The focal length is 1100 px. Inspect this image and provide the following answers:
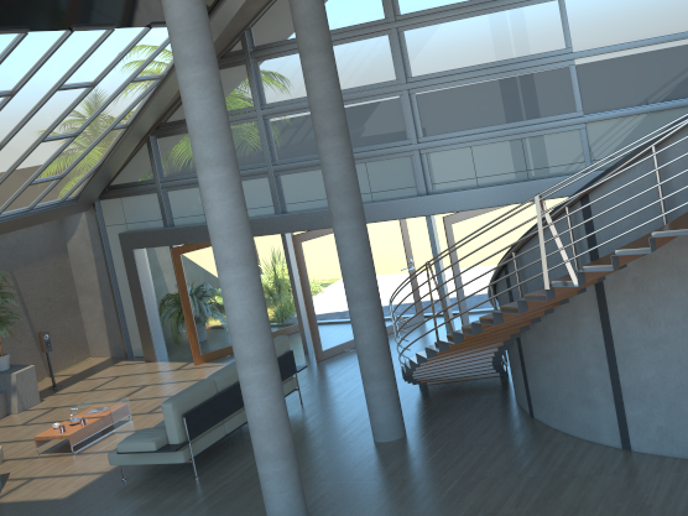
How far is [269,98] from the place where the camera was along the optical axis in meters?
16.9

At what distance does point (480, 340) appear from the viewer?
446 inches

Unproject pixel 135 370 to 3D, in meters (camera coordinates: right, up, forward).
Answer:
(-3.48, -1.88, 18.87)

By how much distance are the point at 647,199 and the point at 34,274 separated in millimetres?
12848

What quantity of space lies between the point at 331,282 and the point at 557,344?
20.6 ft

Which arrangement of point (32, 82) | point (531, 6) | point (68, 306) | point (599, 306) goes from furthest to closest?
point (68, 306)
point (531, 6)
point (32, 82)
point (599, 306)

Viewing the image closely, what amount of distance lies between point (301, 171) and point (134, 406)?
425 cm

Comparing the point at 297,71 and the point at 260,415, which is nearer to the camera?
the point at 260,415

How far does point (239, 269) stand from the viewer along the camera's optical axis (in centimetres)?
1005

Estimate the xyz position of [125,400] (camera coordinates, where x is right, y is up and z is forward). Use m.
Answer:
(-2.99, -1.95, 15.52)

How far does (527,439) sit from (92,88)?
25.0 ft

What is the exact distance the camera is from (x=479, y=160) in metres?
15.5

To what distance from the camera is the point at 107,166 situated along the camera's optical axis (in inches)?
717

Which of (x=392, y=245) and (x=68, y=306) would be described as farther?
(x=68, y=306)

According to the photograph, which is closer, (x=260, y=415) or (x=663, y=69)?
(x=260, y=415)

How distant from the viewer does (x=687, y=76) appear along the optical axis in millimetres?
14195

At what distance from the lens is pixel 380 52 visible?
15.8 metres

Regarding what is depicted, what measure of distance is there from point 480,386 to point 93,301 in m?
9.09

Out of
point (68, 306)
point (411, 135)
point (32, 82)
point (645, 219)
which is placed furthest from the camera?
point (68, 306)

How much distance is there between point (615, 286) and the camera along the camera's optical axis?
10.3 meters

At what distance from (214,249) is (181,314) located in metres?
9.96

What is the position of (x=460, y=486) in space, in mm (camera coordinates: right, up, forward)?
(1130, -2200, 10646)

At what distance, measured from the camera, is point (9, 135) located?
1478cm
